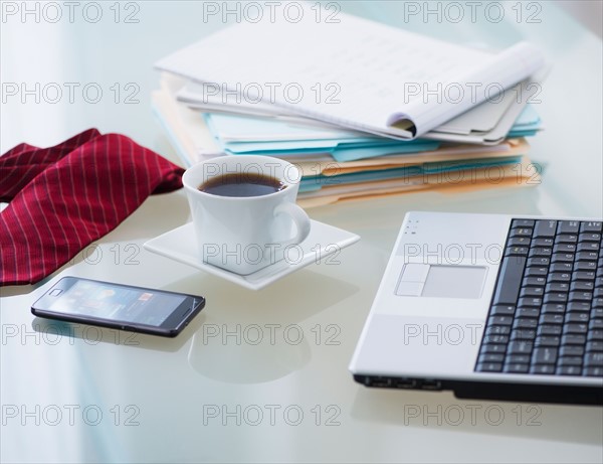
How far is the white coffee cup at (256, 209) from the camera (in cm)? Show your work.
Edges: (191, 219), (310, 219)
True size across the view ≈ 9.8 cm
Size in pixels = 310 - 191 = 119 px
Focal length ≈ 1860 px
Depth = focal length * true size / size in pixels = 1860 * 9.8 / 119 = 153.2 cm
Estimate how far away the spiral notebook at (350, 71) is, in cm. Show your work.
Edges: (156, 66), (541, 54)
True size across the view ≈ 37.6 cm
Size in pixels = sqrt((541 - 156)^2 + (66 - 54)^2) = 385 px
Depth = focal length * true size / size in pixels = 1860 * 37.6 / 385 = 181.7 cm
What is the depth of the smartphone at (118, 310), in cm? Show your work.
Edges: (42, 294), (194, 317)
True size across the view ≈ 12.4 cm
Size in pixels = sqrt((194 - 42)^2 + (317 - 294)^2) = 154 px
Depth = focal length * true size / size in pixels = 1860 * 12.4 / 154 = 149.8 cm
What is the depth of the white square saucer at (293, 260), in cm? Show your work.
Edges: (143, 246), (359, 240)
True size across the view ≈ 18.1 cm
Size in pixels = sqrt((359 - 143)^2 + (246 - 240)^2) = 216 px
Depth = focal length * true size / size in pixels = 1860 * 18.1 / 216 = 155.9 cm
